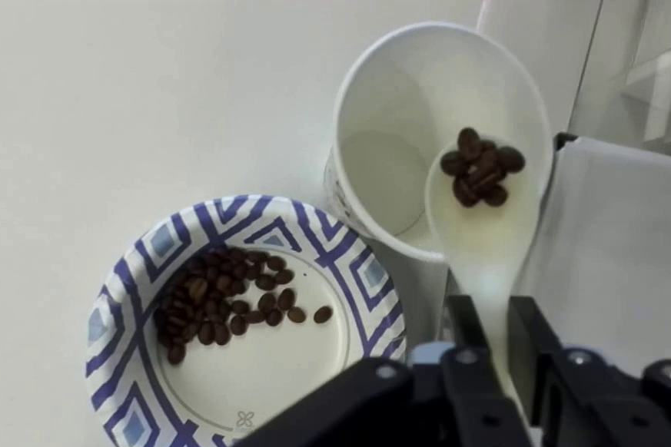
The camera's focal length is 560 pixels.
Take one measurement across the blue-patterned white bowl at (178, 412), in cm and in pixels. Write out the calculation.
Real span ≈ 14.3 cm
Edges: (90, 395), (365, 243)
Span in the image = sqrt((365 - 90)^2 + (395 - 243)^2) = 314 px
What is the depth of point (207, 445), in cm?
28.6
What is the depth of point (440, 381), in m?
0.126
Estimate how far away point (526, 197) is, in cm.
19.0
